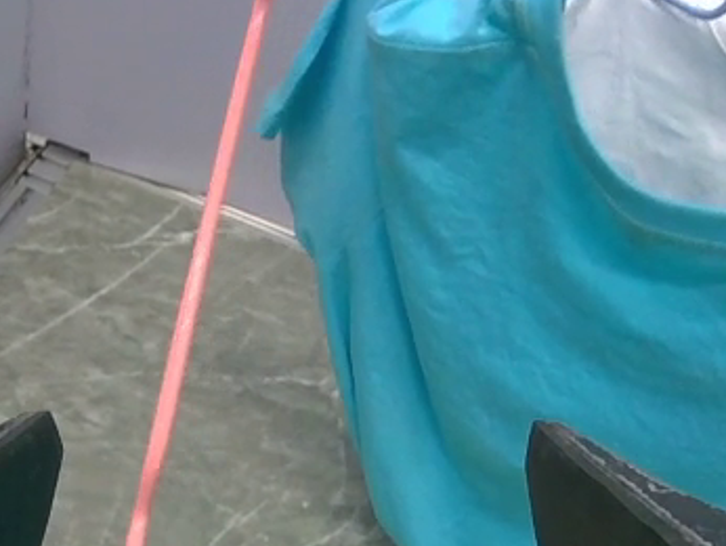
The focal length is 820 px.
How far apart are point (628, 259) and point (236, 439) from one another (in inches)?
15.12

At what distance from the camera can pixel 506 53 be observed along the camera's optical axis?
402 millimetres

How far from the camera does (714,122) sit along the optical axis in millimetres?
533

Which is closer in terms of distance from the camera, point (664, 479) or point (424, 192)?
point (664, 479)

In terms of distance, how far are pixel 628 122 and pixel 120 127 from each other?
0.48 metres

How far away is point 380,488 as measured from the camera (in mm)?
549

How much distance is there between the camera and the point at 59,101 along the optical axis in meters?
0.80

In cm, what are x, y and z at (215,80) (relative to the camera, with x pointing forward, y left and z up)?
(76.2, 13.6, 17.4)

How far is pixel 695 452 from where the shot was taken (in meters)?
0.39

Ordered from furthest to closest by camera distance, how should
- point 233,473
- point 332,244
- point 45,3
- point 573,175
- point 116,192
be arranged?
1. point 116,192
2. point 45,3
3. point 233,473
4. point 332,244
5. point 573,175

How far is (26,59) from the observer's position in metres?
0.77

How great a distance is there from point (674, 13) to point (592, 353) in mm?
238

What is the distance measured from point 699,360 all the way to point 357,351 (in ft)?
0.71

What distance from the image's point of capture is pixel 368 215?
0.49 m

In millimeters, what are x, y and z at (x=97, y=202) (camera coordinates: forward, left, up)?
(792, 258, 67)

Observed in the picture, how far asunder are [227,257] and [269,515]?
0.898 feet

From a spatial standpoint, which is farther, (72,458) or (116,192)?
(116,192)

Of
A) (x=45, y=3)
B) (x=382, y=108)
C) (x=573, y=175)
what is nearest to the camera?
(x=573, y=175)

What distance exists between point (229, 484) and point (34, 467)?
0.52 metres

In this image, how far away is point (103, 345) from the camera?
2.237 feet

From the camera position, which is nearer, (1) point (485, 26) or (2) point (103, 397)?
(1) point (485, 26)

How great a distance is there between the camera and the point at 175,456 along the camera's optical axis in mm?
632

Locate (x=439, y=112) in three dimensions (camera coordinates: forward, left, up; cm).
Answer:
(42.2, -3.8, 8.0)
